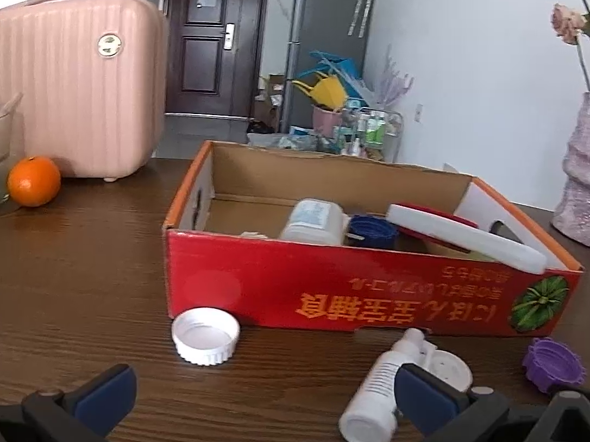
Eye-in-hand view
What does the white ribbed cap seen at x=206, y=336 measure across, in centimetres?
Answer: 4.1 centimetres
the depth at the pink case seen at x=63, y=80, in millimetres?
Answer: 396 millimetres
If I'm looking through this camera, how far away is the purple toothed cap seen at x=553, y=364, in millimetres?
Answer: 238 millimetres
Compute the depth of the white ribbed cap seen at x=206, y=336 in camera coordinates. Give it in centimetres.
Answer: 24.9 centimetres
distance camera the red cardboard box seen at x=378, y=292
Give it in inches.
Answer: 10.3 inches
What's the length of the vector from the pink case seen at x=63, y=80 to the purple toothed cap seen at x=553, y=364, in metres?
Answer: 0.557 metres
